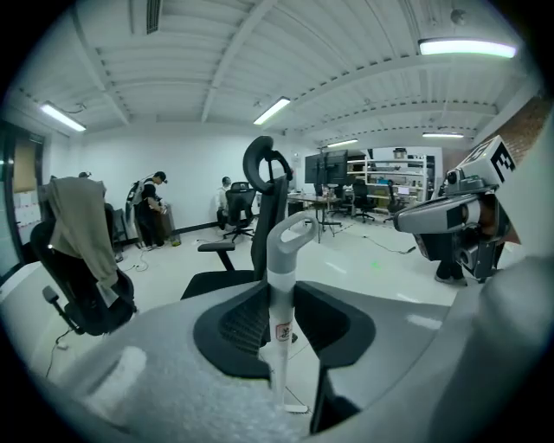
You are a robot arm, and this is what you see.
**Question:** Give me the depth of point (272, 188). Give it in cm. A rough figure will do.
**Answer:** around 32 centimeters

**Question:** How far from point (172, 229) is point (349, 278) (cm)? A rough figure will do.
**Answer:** around 326 centimeters

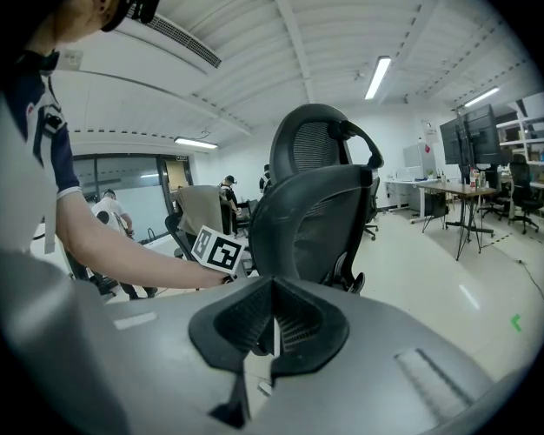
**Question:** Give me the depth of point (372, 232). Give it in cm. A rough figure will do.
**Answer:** around 172 centimeters

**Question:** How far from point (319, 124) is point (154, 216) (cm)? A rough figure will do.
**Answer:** around 374 centimeters

